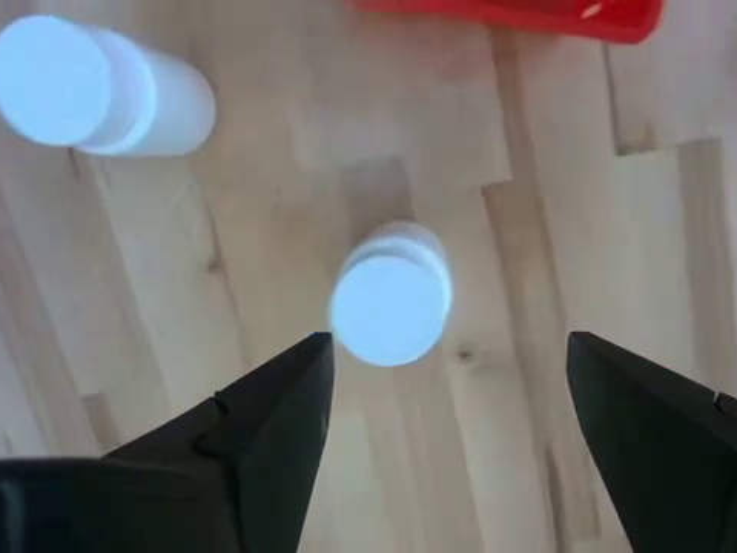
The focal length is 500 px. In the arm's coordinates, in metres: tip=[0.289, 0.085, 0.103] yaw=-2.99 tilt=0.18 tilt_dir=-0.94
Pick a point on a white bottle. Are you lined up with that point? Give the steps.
White bottle: at (95, 94)
Spot straight below the gripper: (462, 262)
Offset right in the picture ~ -0.107 m
Offset up in the picture ~ 0.062 m
Picture right, in the arm's axes = (cos(yaw), sin(yaw)) = (cos(-2.99), sin(-2.99)) = (-0.989, -0.151)
Picture up, in the arm's axes = (-sin(yaw), cos(yaw)) = (0.151, -0.989)
Move = offset right * picture right + offset up * picture up = -0.107 * (-0.989, -0.151) + 0.062 * (0.151, -0.989) = (0.115, -0.045) m
Target = tip + move = (0.289, 0.085) + (0.115, -0.045) = (0.404, 0.040) m
Distance to move = sqrt(0.115**2 + (-0.045)**2) = 0.123 m
Lined up (within 0.02 m)? 0.123 >= 0.02, so no
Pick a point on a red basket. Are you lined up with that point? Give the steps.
Red basket: at (607, 28)
Spot straight below the gripper: (462, 262)
Offset right in the picture ~ 0.041 m
Offset up in the picture ~ 0.082 m
Picture right, in the arm's axes = (cos(yaw), sin(yaw)) = (cos(-2.99), sin(-2.99)) = (-0.989, -0.151)
Picture up, in the arm's axes = (-sin(yaw), cos(yaw)) = (0.151, -0.989)
Move = offset right * picture right + offset up * picture up = 0.041 * (-0.989, -0.151) + 0.082 * (0.151, -0.989) = (-0.028, -0.087) m
Target = tip + move = (0.289, 0.085) + (-0.028, -0.087) = (0.261, -0.002) m
Distance to move = sqrt((-0.028)**2 + (-0.087)**2) = 0.091 m
Lined up (within 0.02 m)? 0.091 >= 0.02, so no
